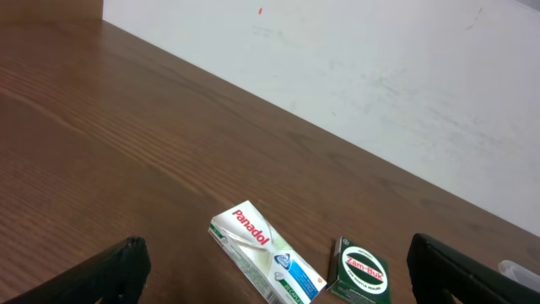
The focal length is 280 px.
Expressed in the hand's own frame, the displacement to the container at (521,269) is 0.256 meters to the right, 0.157 meters down and 0.127 meters forward.
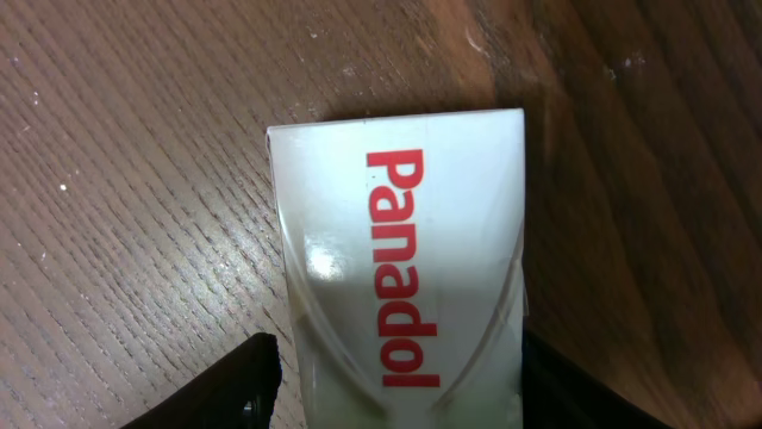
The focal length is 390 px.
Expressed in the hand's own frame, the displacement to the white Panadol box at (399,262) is 0.004 meters to the right, 0.031 meters up and 0.007 meters back.
